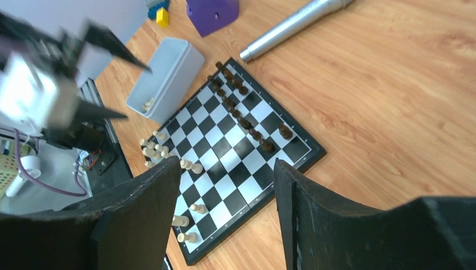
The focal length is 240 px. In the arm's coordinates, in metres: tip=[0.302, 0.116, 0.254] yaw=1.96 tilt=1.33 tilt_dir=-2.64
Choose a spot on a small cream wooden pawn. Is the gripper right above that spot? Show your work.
Small cream wooden pawn: at (189, 237)
Spot straight below the gripper: (305, 208)
Error right in the image: about -0.184 m
Error up in the image: about -0.037 m
Image right, in the arm's axes = (cos(yaw), sin(yaw)) = (cos(1.96), sin(1.96)) = (-0.379, 0.925)
Image up, in the arm's axes = (-sin(yaw), cos(yaw)) = (-0.925, -0.379)
Move = error right * image right + error up * image up = -0.184 * (-0.379, 0.925) + (-0.037) * (-0.925, -0.379) = (0.104, -0.156) m
Target = tip + move = (0.302, 0.116) + (0.104, -0.156) = (0.406, -0.040) m
Distance to move = sqrt(0.104^2 + (-0.156)^2) = 0.187 m
Lined up (within 0.02 m)? 0.187 >= 0.02, so no
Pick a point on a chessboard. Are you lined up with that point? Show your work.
Chessboard: at (207, 139)
Spot straight below the gripper: (305, 208)
Error right in the image: about -0.164 m
Error up in the image: about 0.134 m
Image right, in the arm's axes = (cos(yaw), sin(yaw)) = (cos(1.96), sin(1.96)) = (-0.379, 0.925)
Image up, in the arm's axes = (-sin(yaw), cos(yaw)) = (-0.925, -0.379)
Move = error right * image right + error up * image up = -0.164 * (-0.379, 0.925) + 0.134 * (-0.925, -0.379) = (-0.062, -0.202) m
Target = tip + move = (0.302, 0.116) + (-0.062, -0.202) = (0.240, -0.086) m
Distance to move = sqrt((-0.062)^2 + (-0.202)^2) = 0.211 m
Lined up (within 0.02 m)? 0.211 >= 0.02, so no
